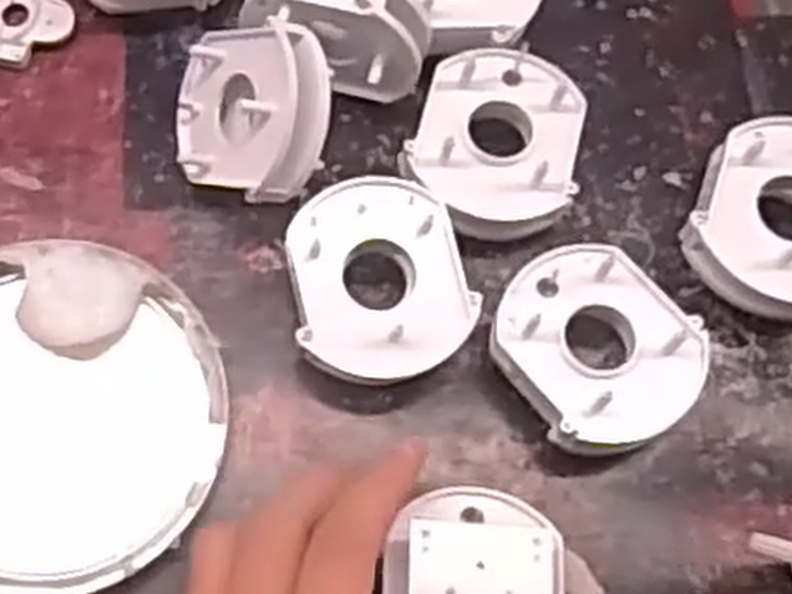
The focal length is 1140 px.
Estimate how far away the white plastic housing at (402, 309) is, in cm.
41.5
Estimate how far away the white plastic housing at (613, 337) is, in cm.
40.7
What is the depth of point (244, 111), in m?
0.413
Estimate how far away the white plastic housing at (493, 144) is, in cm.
43.4
